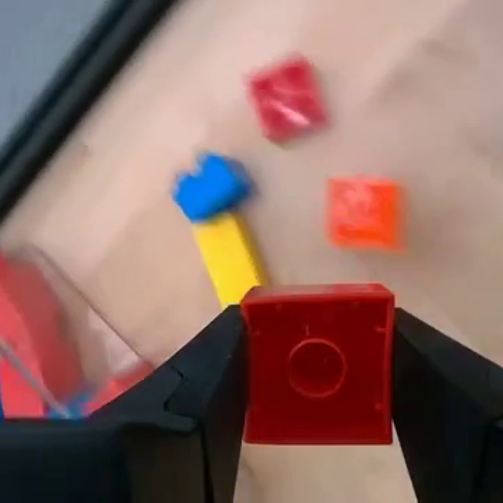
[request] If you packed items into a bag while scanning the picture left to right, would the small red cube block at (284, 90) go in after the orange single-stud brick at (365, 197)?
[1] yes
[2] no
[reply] 2
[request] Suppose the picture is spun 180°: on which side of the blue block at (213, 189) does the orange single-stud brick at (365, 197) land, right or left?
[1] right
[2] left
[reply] 2
